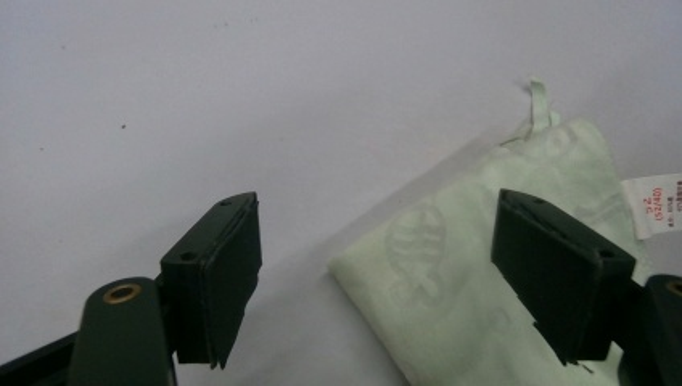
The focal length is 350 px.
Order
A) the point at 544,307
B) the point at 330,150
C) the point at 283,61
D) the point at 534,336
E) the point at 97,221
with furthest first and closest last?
the point at 283,61
the point at 330,150
the point at 97,221
the point at 534,336
the point at 544,307

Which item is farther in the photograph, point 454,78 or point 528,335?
point 454,78

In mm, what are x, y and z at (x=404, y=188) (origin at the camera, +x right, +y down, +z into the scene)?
(28, -2, 153)

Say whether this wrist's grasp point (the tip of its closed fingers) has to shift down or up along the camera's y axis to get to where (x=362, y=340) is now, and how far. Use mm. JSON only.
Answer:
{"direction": "down", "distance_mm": 42}

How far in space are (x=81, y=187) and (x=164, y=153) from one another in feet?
0.109

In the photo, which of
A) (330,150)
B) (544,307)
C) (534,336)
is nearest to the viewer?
(544,307)

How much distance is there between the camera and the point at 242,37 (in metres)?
0.196

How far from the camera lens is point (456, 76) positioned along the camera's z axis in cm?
19.7

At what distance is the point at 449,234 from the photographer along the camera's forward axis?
11.9 centimetres

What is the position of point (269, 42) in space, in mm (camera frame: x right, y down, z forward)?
(-41, -85, 196)

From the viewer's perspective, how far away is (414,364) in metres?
0.104

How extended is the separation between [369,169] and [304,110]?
4.5cm

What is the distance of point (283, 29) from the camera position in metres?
0.204

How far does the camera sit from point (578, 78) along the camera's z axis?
20.9cm

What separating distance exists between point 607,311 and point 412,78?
0.153 meters

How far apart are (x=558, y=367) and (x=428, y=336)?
1.58 inches

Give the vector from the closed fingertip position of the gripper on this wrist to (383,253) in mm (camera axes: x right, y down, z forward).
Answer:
(4, 12, 0)

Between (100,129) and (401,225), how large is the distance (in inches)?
5.37

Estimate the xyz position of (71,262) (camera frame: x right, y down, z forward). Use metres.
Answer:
(-0.095, 0.024, 0.121)

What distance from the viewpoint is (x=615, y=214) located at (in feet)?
0.478

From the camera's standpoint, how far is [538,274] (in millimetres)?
81

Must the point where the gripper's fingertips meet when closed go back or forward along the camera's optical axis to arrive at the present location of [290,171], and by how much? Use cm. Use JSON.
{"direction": "forward", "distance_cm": 3.8}

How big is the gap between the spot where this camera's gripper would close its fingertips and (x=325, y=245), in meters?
0.029

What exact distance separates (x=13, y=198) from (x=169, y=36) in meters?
0.110

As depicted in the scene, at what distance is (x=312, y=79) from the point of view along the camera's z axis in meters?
0.184

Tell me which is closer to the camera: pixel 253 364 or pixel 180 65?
pixel 253 364
